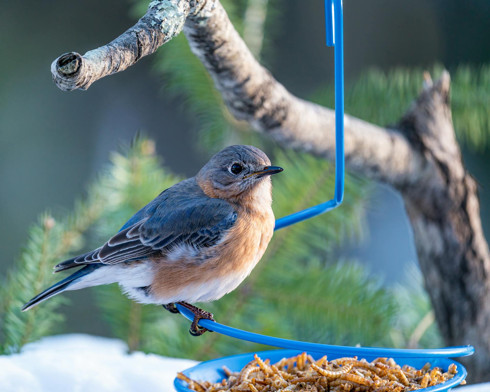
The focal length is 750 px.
Prompt: Please report the distance between the lens and the blue metal rod at (328, 348).
(A) 25.6 cm
(B) 84.3 cm
(C) 38.1 cm
(D) 56.7 cm
Response: (C)

